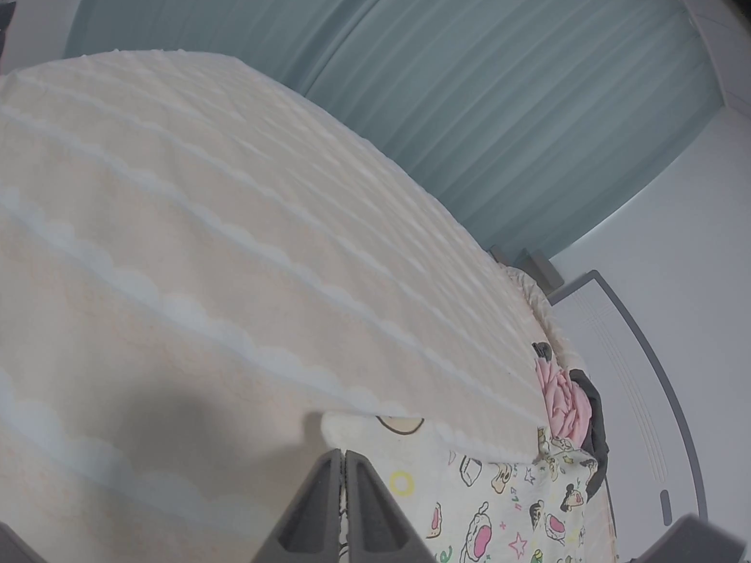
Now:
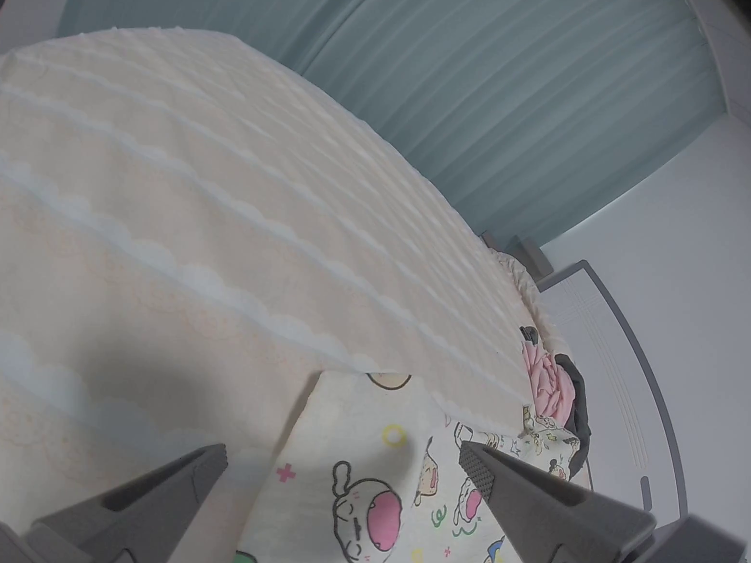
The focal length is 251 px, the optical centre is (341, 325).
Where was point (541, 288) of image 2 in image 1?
[553, 302]
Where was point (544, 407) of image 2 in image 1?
[560, 427]
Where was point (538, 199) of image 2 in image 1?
[544, 211]
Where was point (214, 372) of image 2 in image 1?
[193, 411]
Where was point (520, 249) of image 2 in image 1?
[529, 262]
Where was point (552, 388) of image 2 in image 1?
[568, 407]
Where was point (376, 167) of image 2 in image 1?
[380, 185]
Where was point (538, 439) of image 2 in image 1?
[554, 463]
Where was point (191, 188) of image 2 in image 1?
[179, 213]
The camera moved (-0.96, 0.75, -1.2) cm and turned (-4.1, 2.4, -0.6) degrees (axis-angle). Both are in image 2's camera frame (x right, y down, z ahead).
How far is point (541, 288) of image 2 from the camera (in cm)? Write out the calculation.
Same point in image 1: (553, 302)
Lens distortion: too large to triangulate
Depth ≈ 129.8 cm
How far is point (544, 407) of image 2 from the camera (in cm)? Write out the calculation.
Same point in image 1: (560, 427)
Lens distortion: too large to triangulate
Depth ≈ 43.3 cm
